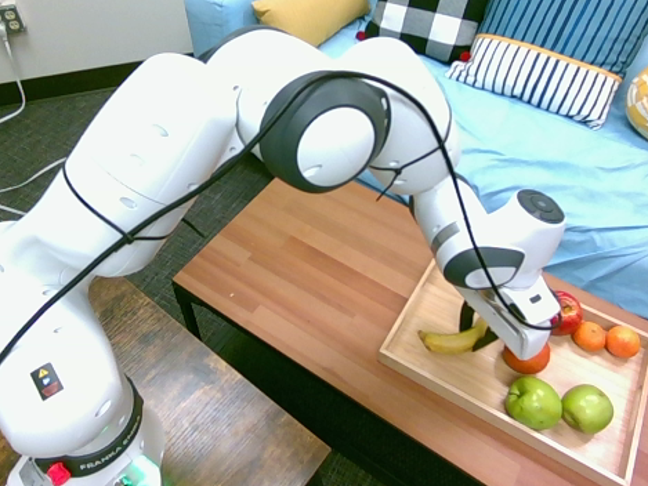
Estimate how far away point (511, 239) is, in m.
0.742
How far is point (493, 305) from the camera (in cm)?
88.9
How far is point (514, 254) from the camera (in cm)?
74.3
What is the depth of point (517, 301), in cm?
81.6
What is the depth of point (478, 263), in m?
0.735
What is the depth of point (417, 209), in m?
0.822
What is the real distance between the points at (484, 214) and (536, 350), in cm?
23.7
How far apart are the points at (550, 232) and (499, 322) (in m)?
0.211
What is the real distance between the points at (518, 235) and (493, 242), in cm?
3.5
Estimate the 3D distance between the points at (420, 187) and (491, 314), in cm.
41.8
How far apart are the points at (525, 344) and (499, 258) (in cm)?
19.4
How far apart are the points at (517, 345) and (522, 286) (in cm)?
11.2
